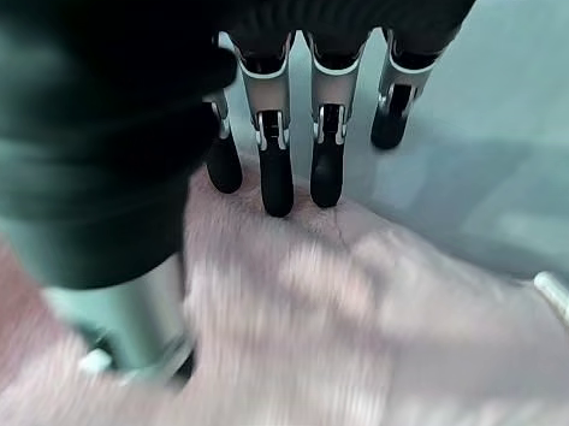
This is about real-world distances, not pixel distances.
The segment joining the point at (66,272) and the point at (202,182) has a length of 9 centimetres.
The real-world distance between the point at (409,72) and the point at (143,110) is approximately 11 centimetres.
Depth-wise, of the point at (409,72) and the point at (143,110), the nearer is the point at (143,110).
For the point at (508,390) versus the point at (66,272), the deeper object is the point at (508,390).
Looking through the camera, the point at (274,4) is about 7 centimetres away.
Compared with the point at (247,374), the point at (202,182) is farther from the lens by 2 centimetres.
The 3D distance between the point at (274,4) and the point at (508,390) comes to 15 centimetres.
